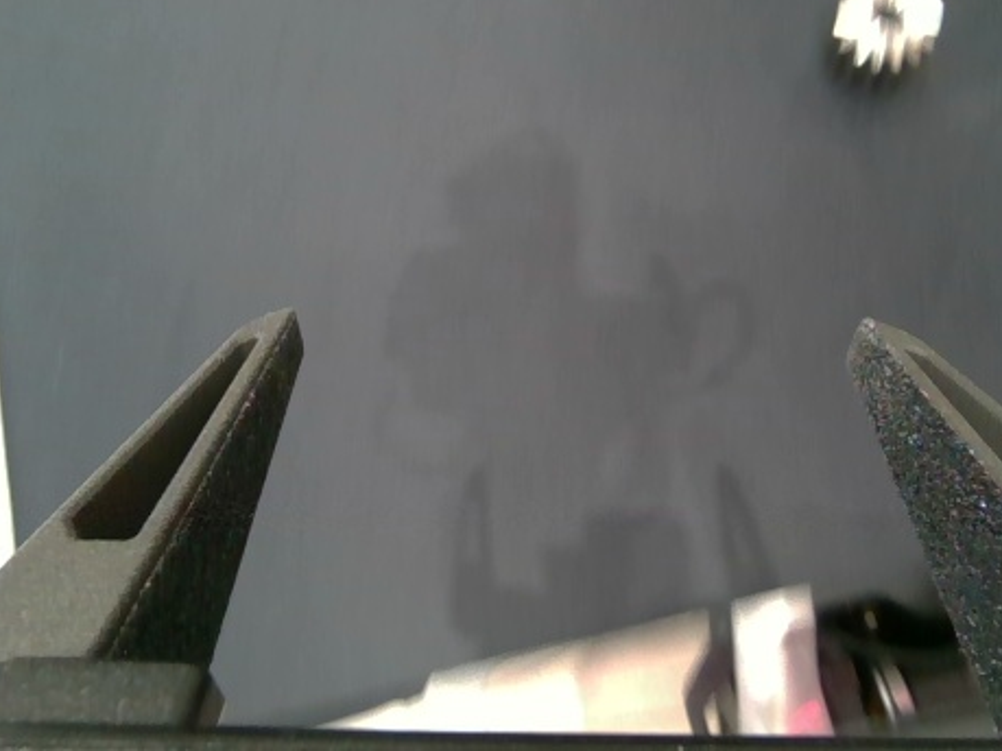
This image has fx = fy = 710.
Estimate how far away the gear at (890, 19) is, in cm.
29.4
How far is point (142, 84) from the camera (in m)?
0.36
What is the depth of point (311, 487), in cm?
31.9
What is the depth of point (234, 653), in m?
0.31
